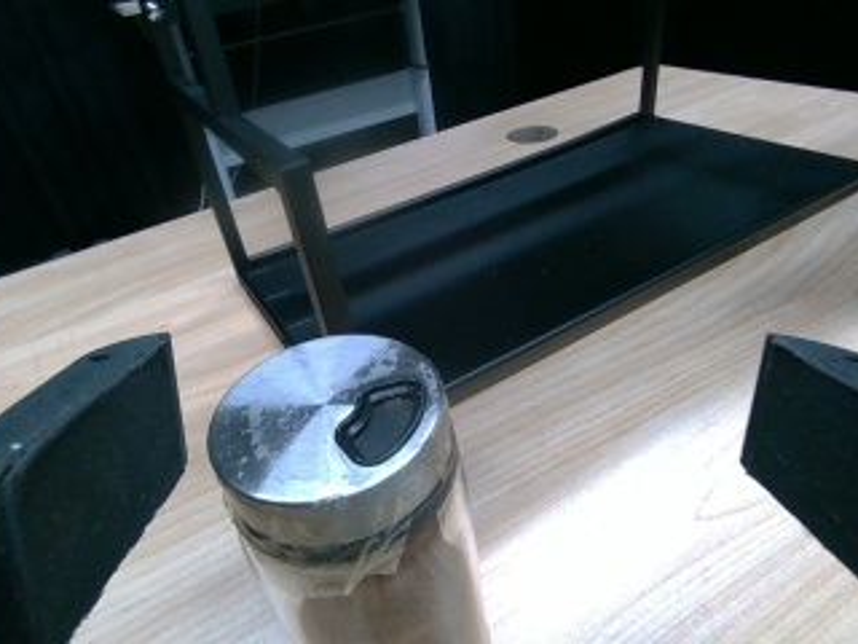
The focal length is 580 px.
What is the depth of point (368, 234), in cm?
39.8
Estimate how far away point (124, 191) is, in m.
1.907
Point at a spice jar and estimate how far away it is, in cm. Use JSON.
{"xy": [333, 446], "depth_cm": 11.1}
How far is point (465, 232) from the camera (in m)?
0.376
